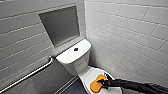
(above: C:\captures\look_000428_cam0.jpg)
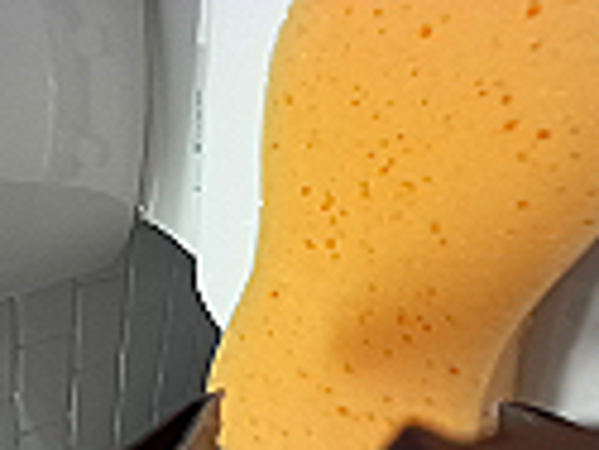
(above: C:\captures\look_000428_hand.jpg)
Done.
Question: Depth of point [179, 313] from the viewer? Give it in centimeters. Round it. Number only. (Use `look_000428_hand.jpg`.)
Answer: 75

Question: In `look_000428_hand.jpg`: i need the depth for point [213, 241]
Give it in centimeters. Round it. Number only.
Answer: 31

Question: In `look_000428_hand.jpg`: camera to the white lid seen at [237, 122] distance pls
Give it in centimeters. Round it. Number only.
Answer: 29

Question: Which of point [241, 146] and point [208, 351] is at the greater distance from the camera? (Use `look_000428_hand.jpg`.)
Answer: point [208, 351]

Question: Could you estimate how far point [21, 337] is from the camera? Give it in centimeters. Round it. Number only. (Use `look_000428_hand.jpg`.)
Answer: 54

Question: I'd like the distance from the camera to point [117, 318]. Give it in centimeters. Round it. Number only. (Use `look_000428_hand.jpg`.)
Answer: 65

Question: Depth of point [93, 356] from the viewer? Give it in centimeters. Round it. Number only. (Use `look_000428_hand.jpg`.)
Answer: 64

